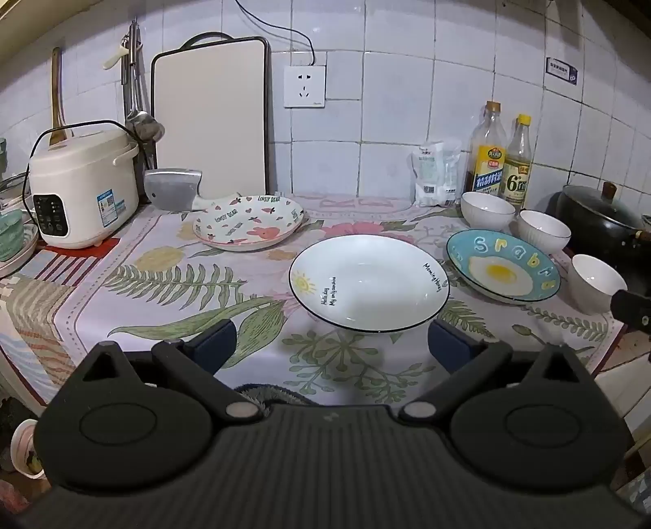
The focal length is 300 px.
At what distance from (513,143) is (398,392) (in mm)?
621

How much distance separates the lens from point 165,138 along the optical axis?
1.900 ft

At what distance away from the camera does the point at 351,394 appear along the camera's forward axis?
274mm

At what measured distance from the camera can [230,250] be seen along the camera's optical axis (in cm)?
46.7

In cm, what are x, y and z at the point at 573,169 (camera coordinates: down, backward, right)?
(-23.3, -62.3, 69.0)

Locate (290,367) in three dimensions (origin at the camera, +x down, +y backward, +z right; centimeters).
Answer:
(11.9, -29.7, -3.9)

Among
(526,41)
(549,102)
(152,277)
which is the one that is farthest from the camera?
(549,102)

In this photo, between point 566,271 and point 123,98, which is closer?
point 566,271

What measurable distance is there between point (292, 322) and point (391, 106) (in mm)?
493

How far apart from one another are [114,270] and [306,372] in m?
0.37

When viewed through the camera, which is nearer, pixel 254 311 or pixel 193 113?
pixel 254 311

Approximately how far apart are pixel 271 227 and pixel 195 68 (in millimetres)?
394

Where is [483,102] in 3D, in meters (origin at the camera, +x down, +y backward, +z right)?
(-0.340, -0.568, 0.355)

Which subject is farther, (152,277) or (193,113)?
(193,113)

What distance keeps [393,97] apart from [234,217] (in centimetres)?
41.4

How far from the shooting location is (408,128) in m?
0.61

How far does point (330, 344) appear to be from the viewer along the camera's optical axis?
31.9 centimetres

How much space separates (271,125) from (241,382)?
1.727 feet

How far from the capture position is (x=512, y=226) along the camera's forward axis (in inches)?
22.98

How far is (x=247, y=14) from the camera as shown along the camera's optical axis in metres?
0.48

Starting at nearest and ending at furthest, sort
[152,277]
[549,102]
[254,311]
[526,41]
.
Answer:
[254,311] < [152,277] < [526,41] < [549,102]

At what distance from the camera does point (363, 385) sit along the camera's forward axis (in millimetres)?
281

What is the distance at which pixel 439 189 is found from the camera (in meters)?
0.63
